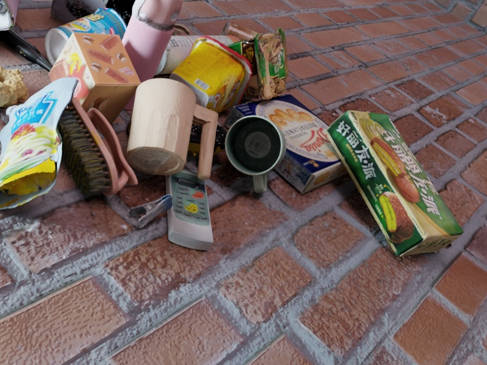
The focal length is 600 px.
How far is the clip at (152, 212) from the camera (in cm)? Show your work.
Edge pixels: (136, 218), (170, 195)
Real size across the line of sight ≈ 5.1 cm
Apparent size = √((170 - 136)² + (218 - 195)²) = 41 px
Distance = focal length × real size / apparent size = 600 × 5.1 / 41 = 74.6 cm
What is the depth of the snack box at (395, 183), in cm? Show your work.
Edge pixels: (345, 112), (436, 251)
Real size across the line of sight ≈ 26.7 cm
Apparent size = √((436 - 345)² + (251 - 112)²) = 166 px
Distance = focal length × real size / apparent size = 600 × 26.7 / 166 = 96.5 cm
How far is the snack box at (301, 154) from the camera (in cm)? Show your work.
Edge pixels: (247, 102), (332, 180)
Real size across the line of sight ≈ 19.7 cm
Apparent size = √((332 - 247)² + (180 - 102)²) = 115 px
Distance = focal length × real size / apparent size = 600 × 19.7 / 115 = 102.8 cm
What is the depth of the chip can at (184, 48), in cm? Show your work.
Edge pixels: (156, 74), (234, 37)
Real size across the line of sight ≈ 16.0 cm
Apparent size = √((234 - 156)² + (74 - 37)²) = 86 px
Distance = focal length × real size / apparent size = 600 × 16.0 / 86 = 111.6 cm
